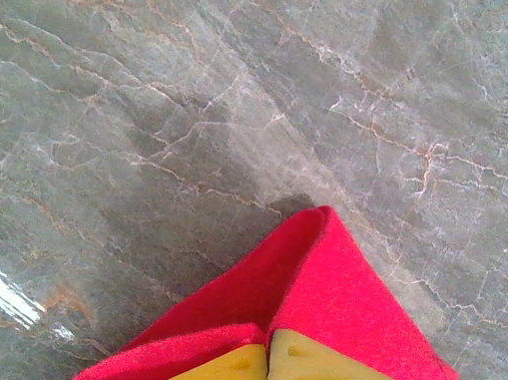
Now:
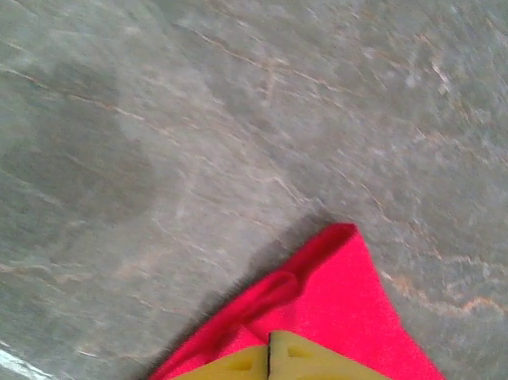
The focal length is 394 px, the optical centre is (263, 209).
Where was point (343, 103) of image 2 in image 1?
out of view
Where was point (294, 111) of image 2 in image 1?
[453, 202]
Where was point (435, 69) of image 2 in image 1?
out of view
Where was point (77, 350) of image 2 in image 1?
out of view
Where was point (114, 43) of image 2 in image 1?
[257, 132]
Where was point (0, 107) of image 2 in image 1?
[137, 201]
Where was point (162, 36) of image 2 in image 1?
[309, 123]
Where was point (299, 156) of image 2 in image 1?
[454, 254]
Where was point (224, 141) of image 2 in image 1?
[367, 237]
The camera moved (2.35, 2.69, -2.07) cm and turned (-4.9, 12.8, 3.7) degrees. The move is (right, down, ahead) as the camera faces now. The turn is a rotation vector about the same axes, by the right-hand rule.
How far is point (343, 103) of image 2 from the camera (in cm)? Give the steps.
In image 1: out of view, so can't triangulate
Estimated depth ≈ 19.8 cm
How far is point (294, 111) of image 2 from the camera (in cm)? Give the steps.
In image 1: (453, 202)
Lens distortion: small
With the camera's turn undone = (453, 202) rotated by (4.9, -12.8, -3.7) degrees = (353, 161)
Disparity in x = 353 - 294 = 59 px
Pixels from centre = 353 - 263 = 90 px
Depth = (focal length · move right - pixels from centre · move ahead) / disparity = (394 · 2.35 - 90 · (-2.07)) / 59 = (925.9 - (-186.3)) / 59 = 1112.2 / 59 = 18.9 cm
